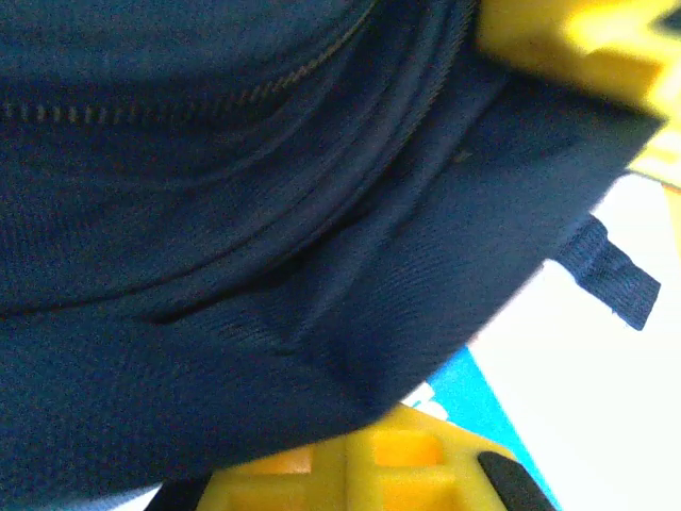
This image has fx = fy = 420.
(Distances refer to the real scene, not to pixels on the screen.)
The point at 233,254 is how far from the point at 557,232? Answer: About 54mm.
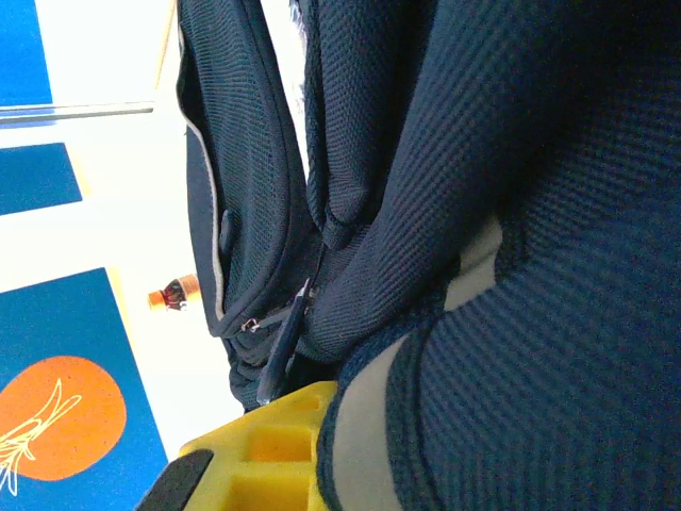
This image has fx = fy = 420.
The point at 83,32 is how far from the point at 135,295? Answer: About 363mm.
